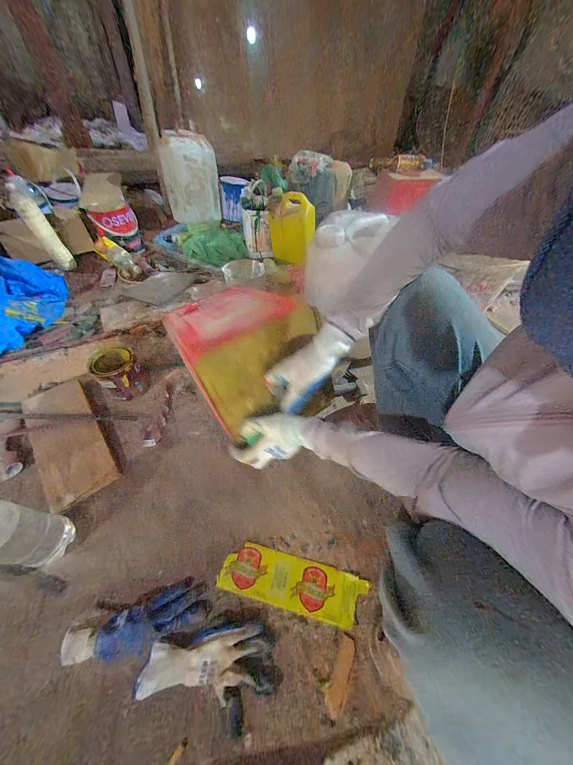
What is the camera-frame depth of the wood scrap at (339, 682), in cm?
41.3
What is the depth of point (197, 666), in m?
0.380
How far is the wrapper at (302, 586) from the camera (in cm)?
48.6
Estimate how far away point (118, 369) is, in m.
0.666
